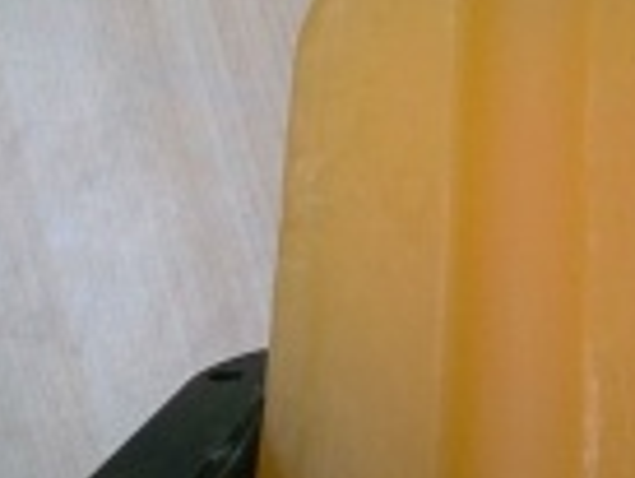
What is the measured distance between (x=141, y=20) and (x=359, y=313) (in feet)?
0.47

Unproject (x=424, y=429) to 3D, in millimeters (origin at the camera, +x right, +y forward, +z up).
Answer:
(8, 77, -15)

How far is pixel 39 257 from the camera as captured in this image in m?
0.20

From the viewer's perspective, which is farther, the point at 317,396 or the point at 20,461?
the point at 20,461

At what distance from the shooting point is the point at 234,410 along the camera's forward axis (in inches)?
3.34

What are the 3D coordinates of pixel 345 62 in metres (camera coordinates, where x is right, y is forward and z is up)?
(0.003, 0.087, 0.014)

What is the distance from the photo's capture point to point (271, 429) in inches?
3.19

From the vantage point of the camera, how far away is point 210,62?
8.14 inches

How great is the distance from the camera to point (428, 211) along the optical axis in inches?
3.20

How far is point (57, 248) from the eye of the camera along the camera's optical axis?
20.3cm

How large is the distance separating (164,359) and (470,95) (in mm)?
121

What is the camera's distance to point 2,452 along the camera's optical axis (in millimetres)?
195

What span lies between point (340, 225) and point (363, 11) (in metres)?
0.02

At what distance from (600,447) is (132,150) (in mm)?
147

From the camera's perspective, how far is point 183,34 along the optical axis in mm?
209

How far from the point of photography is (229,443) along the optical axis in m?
0.08

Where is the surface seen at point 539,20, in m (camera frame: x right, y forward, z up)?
(0.019, 0.084, 0.018)

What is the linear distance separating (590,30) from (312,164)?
0.083 feet

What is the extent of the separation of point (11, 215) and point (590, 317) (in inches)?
5.98
